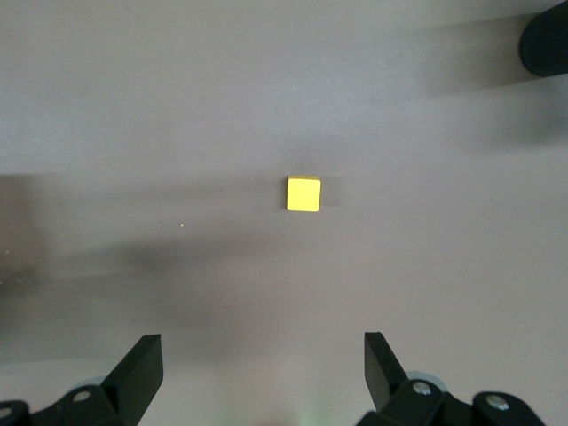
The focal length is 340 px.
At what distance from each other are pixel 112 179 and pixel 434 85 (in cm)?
54.3

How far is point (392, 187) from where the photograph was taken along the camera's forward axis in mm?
572

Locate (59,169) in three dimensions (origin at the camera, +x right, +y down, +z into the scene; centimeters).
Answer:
(-37.6, -7.3, 56.3)

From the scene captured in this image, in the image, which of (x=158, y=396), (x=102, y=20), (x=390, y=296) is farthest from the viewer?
(x=158, y=396)

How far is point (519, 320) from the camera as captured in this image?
2.050 ft

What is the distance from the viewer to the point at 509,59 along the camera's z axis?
20.92 inches

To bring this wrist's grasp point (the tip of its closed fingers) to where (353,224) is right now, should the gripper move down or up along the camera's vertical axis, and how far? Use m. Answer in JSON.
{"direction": "up", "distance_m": 0.042}

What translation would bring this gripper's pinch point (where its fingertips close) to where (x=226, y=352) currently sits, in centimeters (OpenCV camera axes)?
(-10.0, 19.7, 47.1)

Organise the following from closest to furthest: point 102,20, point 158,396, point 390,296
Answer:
point 102,20
point 390,296
point 158,396

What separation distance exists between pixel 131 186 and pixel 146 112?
0.125 meters

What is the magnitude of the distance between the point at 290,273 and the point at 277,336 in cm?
12.5

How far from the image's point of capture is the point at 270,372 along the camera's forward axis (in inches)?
25.37

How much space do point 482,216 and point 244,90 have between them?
0.449 meters

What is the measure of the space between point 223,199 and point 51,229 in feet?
0.992

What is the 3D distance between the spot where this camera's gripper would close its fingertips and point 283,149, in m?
0.428

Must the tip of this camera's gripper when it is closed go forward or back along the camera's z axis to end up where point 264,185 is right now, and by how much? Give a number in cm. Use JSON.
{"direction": "forward", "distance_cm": 40.7}

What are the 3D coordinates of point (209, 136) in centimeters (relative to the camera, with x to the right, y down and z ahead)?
(-12.3, -12.6, 55.3)

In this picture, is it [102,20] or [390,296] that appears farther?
[390,296]

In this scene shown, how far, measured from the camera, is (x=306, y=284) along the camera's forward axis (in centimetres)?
60.7

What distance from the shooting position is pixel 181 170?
0.564m

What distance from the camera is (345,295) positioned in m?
0.612

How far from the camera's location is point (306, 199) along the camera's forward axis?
1.728ft

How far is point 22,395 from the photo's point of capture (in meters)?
0.651

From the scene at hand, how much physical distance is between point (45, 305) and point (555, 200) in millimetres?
911

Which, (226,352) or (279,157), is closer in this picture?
(279,157)

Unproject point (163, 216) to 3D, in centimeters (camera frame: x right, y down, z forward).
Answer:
(-20.7, 0.3, 58.0)

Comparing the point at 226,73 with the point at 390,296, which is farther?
the point at 390,296
